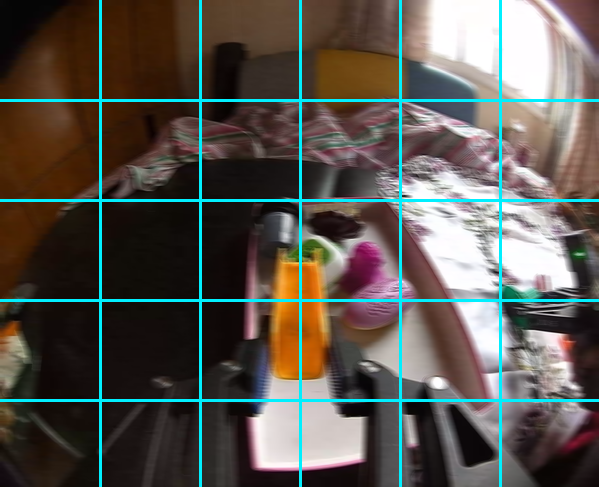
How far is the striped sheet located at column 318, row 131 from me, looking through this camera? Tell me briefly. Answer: I'd estimate 602mm.
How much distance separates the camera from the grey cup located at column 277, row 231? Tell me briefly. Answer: Maybe 243mm.
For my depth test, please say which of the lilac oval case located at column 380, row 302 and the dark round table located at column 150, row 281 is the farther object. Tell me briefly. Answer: The dark round table, I'd say.
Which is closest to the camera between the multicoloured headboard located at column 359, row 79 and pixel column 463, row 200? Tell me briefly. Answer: Pixel column 463, row 200 is nearer the lens.
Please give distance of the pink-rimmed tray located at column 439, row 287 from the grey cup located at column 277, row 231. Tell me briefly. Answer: Roughly 180mm in a straight line.
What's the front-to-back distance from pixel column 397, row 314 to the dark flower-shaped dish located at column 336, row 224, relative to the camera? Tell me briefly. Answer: Just about 52mm.
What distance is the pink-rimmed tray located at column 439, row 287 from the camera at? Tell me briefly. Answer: About 201mm from the camera.
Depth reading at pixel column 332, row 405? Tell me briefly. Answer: That's 155mm.
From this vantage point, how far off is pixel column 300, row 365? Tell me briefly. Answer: That's 95mm.
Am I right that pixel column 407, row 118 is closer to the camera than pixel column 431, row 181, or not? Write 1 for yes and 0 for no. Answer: 0
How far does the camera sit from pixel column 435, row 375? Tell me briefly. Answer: Pixel column 435, row 375 sits about 162mm away.
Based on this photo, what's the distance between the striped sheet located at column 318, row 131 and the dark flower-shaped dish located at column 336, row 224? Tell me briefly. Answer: Roughly 501mm.
